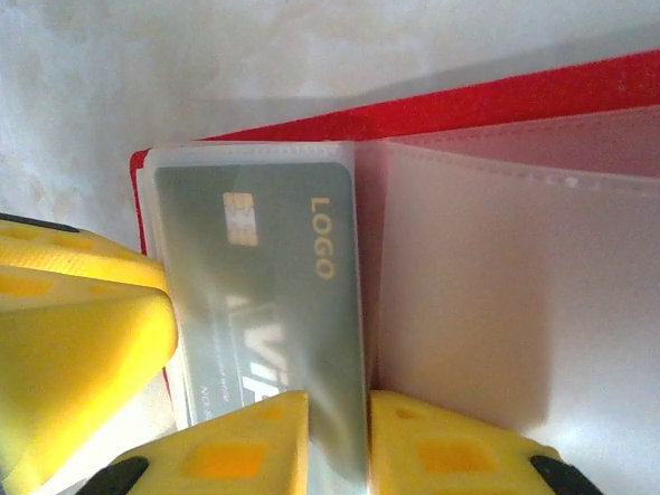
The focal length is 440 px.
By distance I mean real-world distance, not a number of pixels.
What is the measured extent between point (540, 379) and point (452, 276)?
0.071 feet

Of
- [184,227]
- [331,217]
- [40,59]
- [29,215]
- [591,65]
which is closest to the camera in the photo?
[591,65]

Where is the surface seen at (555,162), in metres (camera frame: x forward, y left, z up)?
(0.061, -0.032, 0.012)

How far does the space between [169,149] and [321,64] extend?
0.134 ft

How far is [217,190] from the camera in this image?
94mm

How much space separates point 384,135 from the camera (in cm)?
7.8

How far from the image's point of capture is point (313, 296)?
85 millimetres

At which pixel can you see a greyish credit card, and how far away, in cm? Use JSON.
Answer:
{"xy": [273, 263], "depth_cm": 8.9}

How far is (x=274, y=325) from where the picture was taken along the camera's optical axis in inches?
3.65

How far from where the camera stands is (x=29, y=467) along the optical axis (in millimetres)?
73

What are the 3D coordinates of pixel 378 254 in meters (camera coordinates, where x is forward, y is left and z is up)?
(0.084, -0.009, -0.001)

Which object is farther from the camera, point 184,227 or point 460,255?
point 184,227

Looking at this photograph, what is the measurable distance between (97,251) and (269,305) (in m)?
0.050

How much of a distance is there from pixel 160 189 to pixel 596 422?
0.325 feet

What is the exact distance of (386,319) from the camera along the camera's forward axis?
8.6 cm

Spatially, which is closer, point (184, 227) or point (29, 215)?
point (184, 227)

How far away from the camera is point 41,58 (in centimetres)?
16.8

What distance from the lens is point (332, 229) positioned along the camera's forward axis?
3.12 inches
